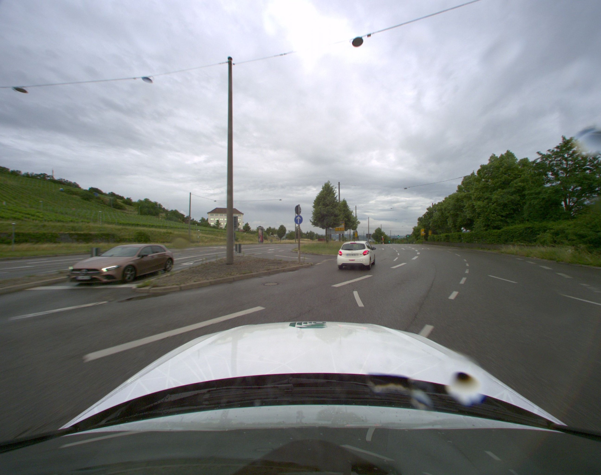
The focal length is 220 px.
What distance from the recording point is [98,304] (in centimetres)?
561

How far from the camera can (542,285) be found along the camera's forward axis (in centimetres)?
730

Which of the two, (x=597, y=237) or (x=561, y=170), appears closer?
(x=597, y=237)

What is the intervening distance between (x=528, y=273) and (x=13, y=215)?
3511 inches

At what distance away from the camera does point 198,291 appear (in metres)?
7.37

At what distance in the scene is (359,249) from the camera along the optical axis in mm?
10901

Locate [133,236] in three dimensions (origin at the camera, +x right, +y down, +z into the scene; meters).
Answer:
(-42.34, 0.14, 55.62)

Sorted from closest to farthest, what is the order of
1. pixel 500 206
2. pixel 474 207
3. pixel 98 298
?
pixel 98 298, pixel 500 206, pixel 474 207

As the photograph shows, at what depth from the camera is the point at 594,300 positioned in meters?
5.63

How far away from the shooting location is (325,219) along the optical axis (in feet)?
113

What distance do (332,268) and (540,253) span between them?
630 inches

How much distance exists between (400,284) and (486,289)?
92.7 inches

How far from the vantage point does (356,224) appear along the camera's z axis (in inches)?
2355

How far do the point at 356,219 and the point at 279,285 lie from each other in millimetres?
54448

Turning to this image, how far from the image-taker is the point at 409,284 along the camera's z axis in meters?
7.45

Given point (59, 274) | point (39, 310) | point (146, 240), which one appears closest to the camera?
point (39, 310)

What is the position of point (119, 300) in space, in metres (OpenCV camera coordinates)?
(-5.01, 1.73, 6.10)

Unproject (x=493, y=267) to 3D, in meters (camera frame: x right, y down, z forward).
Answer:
(9.61, 1.60, 11.46)

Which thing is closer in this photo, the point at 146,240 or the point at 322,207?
the point at 322,207

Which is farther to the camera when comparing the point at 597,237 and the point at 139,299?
the point at 597,237

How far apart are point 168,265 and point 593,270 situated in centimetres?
2064

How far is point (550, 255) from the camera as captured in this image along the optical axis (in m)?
15.2

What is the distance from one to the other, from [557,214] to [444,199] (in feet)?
92.9
